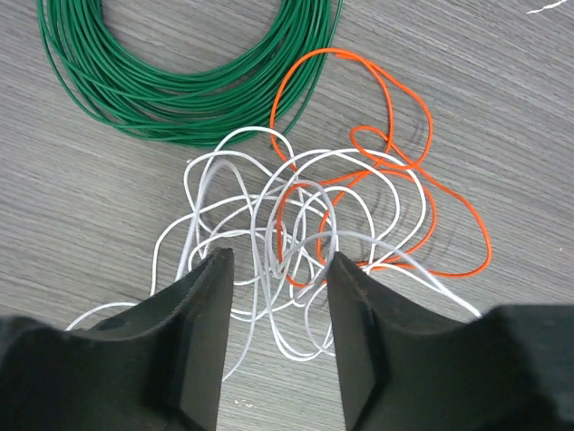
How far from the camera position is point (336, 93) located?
0.645 ft

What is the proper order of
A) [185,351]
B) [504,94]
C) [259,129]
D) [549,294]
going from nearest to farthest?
1. [185,351]
2. [259,129]
3. [504,94]
4. [549,294]

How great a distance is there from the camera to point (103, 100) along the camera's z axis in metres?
0.179

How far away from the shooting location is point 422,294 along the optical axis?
0.733ft

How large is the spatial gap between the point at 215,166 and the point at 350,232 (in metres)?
0.086

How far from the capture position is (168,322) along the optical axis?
7.5 centimetres

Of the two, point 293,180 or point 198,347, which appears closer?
point 198,347

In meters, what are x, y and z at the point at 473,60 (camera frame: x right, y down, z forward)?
(0.106, -0.088, 0.201)

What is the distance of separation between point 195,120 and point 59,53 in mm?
69

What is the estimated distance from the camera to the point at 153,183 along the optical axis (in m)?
0.196

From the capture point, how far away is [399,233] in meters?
0.215

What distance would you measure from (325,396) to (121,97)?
0.215 m

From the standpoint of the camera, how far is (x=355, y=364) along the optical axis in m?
0.092

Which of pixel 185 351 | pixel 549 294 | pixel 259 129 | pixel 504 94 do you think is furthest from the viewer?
pixel 549 294

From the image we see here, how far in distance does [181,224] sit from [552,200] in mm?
228

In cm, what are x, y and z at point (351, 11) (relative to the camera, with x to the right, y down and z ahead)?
(3.4, -10.9, 19.0)

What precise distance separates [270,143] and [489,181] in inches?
5.29

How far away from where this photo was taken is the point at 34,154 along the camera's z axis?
187mm

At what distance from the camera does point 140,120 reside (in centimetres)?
18.0

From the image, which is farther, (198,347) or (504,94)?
(504,94)

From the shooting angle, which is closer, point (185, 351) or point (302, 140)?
point (185, 351)

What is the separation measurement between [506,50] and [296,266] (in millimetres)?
173

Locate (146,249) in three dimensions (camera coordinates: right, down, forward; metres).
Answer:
(-0.080, 0.019, 0.202)
